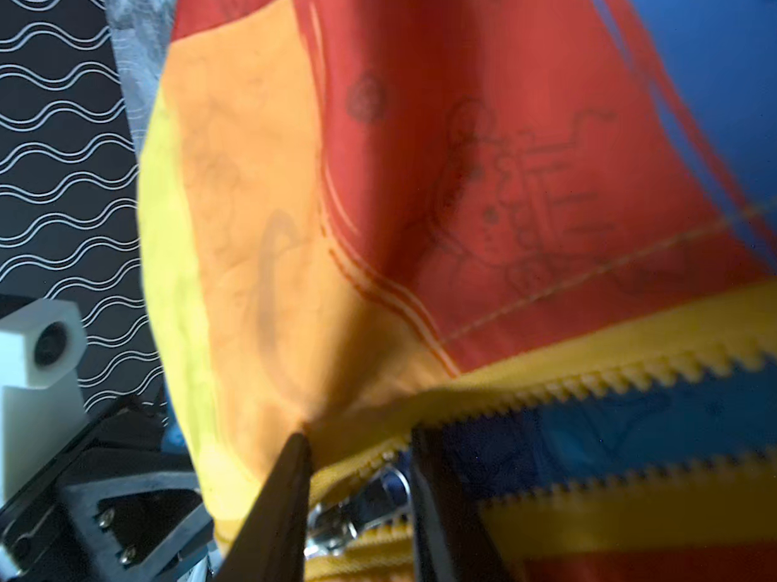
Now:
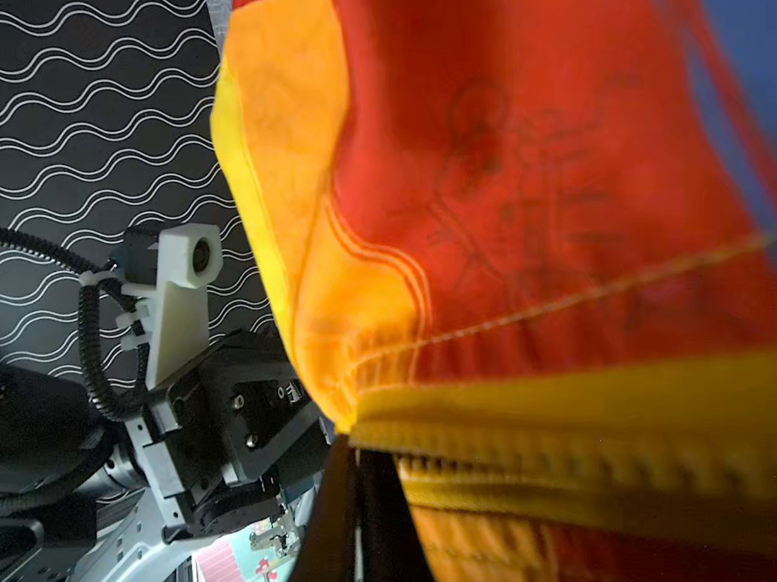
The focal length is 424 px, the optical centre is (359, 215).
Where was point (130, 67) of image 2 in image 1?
[15, 96]
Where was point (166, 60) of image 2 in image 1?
[59, 92]
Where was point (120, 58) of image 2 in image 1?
[2, 86]
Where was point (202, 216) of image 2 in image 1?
[92, 259]
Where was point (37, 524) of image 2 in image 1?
out of view
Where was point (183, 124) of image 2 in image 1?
[75, 160]
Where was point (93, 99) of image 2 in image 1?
out of view
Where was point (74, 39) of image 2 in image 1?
out of view
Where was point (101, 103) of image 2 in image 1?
out of view
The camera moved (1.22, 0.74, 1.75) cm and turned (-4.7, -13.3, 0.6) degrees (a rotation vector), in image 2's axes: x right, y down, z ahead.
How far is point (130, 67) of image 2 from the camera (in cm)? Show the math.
In image 1: (15, 96)
Lens distortion: small, but non-square pixels can throw off triangulation
Depth by eye: about 53.0 cm
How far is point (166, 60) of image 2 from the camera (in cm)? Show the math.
In image 1: (59, 92)
Lens distortion: small, but non-square pixels can throw off triangulation
Depth by eye: about 54.4 cm
